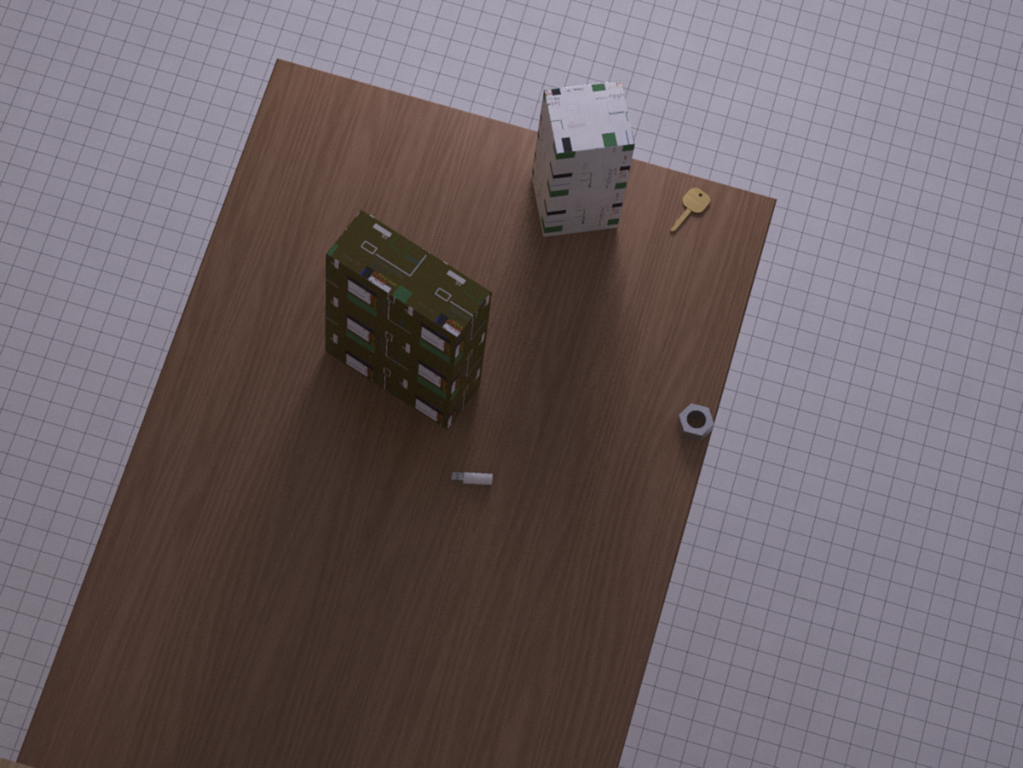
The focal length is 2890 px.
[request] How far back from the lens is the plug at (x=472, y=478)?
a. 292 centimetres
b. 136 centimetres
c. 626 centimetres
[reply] a. 292 centimetres
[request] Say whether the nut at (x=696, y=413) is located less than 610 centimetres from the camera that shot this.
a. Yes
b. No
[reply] a. Yes
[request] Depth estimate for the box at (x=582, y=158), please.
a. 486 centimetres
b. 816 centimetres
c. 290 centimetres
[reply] c. 290 centimetres
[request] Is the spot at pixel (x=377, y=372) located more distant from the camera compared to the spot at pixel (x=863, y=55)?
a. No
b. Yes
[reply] a. No
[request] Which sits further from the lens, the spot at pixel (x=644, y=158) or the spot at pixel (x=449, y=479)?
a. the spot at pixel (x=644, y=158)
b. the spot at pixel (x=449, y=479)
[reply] a. the spot at pixel (x=644, y=158)
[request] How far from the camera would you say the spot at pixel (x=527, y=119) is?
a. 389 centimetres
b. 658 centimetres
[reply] a. 389 centimetres
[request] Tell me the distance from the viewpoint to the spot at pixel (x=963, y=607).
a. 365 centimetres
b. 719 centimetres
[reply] a. 365 centimetres
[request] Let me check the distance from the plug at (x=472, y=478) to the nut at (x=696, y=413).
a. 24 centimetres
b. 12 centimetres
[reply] a. 24 centimetres
